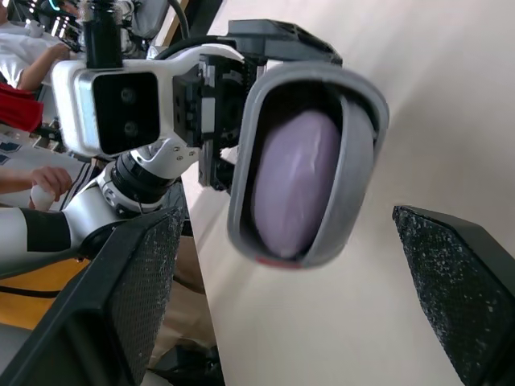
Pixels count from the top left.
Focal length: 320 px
<question>How wide do my fingers need to spread to hold the lavender soap bar at (294, 180), in mm? Roughly is fine. Use a full sentence.</question>
<answer>Side to side, the width of the lavender soap bar at (294, 180) is about 20 mm.</answer>
<question>what depth is the lavender soap bar at (294, 180) at
In mm, please. Roughly is fine. Use a full sentence.</question>
<answer>The camera's distance to the lavender soap bar at (294, 180) comes out to 79 mm.</answer>
<question>Give the true size of the lavender soap bar at (294, 180) along its longest axis. In mm, please. Roughly is fine. Use a full sentence.</question>
<answer>The actual length of the lavender soap bar at (294, 180) is close to 39 mm.</answer>
